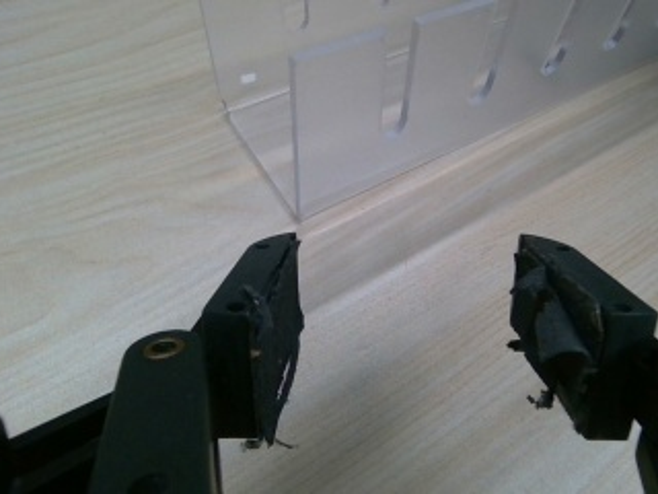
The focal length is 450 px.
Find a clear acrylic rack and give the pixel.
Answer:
(387, 114)

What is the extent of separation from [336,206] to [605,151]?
0.417 feet

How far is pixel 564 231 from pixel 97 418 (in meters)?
0.162

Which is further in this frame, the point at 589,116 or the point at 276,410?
the point at 589,116

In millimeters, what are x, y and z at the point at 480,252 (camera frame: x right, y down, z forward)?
(56, 2, 159)

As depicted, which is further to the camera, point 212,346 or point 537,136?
point 537,136

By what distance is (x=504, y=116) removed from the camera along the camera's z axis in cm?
18.2

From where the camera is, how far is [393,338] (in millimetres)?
141

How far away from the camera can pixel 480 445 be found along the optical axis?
124 mm

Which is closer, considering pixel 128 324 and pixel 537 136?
pixel 128 324

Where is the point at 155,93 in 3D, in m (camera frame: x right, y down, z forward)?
(-0.073, -0.065, 0.195)

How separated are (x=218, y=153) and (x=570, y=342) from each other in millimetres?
146

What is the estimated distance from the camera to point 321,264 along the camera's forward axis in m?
0.154

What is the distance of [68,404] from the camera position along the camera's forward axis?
128 mm

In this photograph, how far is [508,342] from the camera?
14.0 centimetres

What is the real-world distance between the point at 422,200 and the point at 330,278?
5.0cm

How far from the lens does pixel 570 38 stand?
0.160 m

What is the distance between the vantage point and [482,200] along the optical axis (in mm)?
172
